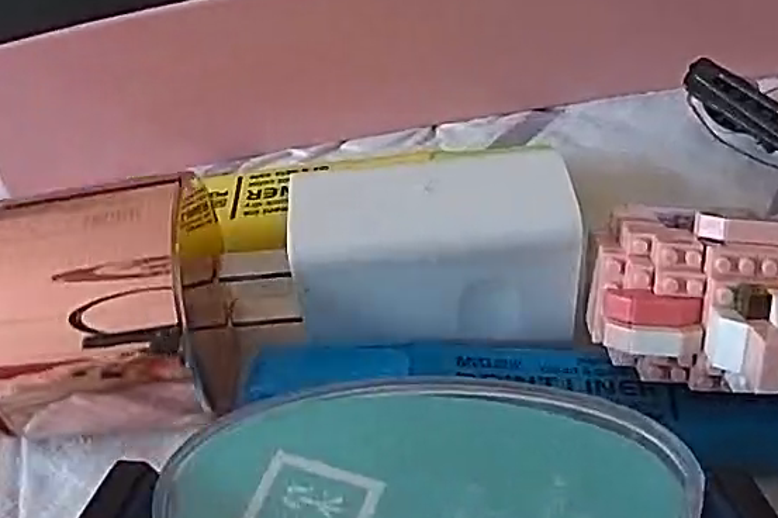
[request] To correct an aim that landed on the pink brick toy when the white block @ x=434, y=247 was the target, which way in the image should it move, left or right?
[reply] Left
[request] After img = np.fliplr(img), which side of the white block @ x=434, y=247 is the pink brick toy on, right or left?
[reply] Left
